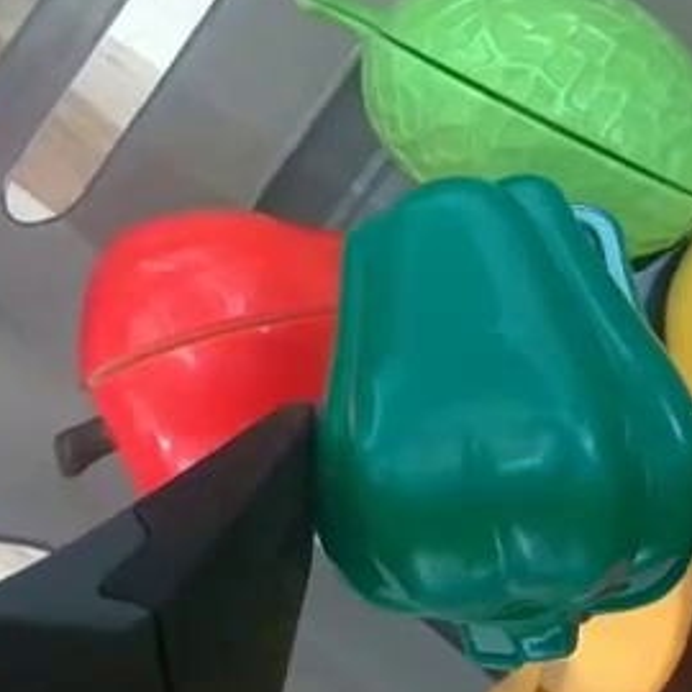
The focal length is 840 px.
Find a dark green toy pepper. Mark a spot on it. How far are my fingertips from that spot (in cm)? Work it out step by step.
Where the fingertips would meet: at (503, 430), depth ~ 10.9 cm
Dark green toy pepper: at (513, 452), depth ~ 8.2 cm
Ahead = object depth - fingertip depth = 8.2 - 10.9 = -2.7 cm
Right of the fingertips ~ -0.2 cm
Down from the fingertips ~ -0.2 cm
Total distance = sqrt(ahead**2 + right**2 + down**2) = sqrt((-2.7)**2 + (-0.2)**2 + (-0.2)**2) = 2.7 cm
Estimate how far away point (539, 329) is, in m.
0.089
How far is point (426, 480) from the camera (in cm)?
8.3
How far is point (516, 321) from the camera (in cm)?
8.9
